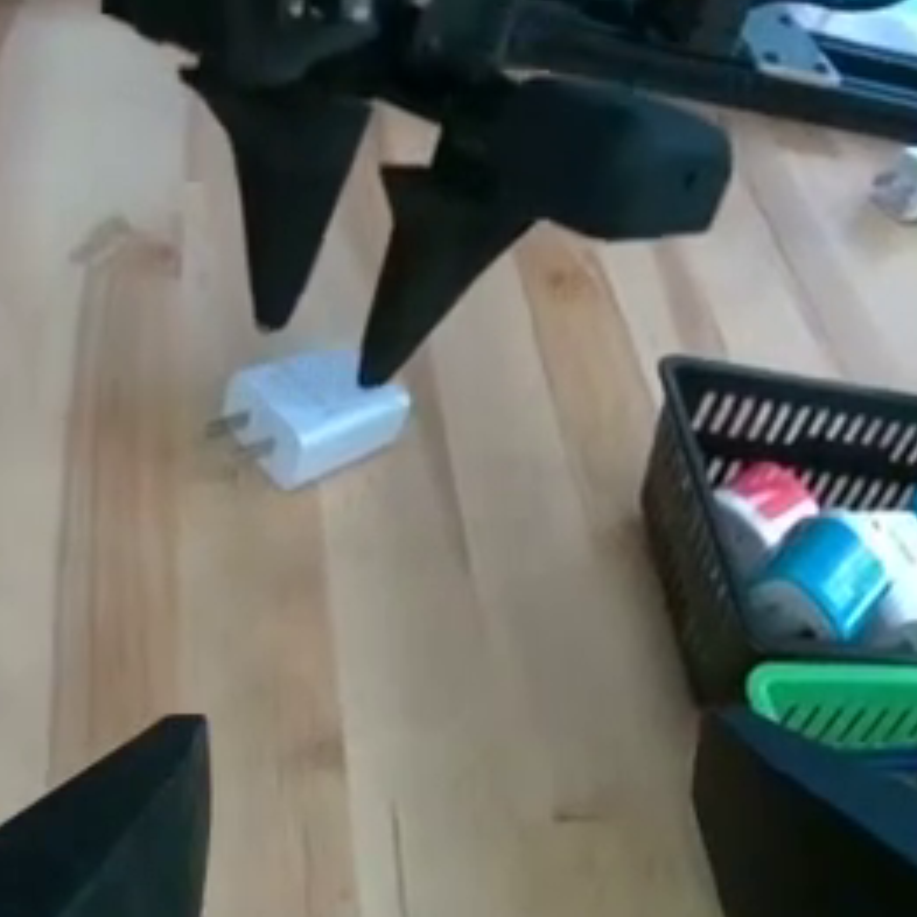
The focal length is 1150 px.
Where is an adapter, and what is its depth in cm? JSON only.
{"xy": [309, 421], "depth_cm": 34.3}
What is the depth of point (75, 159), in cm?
43.8
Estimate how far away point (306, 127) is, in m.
0.332
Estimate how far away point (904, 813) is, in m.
0.081
